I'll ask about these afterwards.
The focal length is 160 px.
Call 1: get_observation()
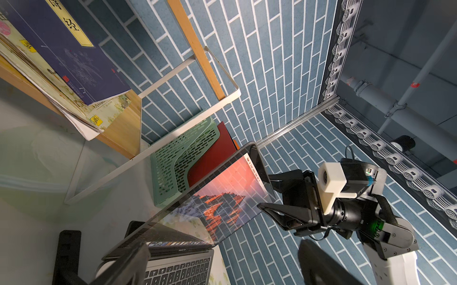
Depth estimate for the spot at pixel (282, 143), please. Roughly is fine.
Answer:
37 inches
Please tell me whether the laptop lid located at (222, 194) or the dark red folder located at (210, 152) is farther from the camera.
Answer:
the dark red folder
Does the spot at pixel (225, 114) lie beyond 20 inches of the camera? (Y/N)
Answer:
Y
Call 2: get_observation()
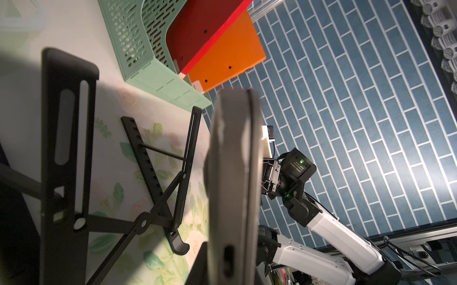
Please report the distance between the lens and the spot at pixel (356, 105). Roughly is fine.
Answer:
25 inches
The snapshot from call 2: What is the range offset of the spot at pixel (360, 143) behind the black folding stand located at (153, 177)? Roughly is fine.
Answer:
12 inches
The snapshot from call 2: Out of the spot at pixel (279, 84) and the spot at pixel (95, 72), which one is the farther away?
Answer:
the spot at pixel (279, 84)
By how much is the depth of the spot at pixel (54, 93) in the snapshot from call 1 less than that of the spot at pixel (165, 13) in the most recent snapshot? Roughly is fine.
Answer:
9 inches
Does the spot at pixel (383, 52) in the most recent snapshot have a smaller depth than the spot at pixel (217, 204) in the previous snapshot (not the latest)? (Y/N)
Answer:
N
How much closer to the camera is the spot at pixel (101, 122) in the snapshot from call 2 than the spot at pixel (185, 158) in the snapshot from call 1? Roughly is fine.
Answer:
15 inches
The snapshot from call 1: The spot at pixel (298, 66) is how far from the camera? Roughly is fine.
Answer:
26 inches
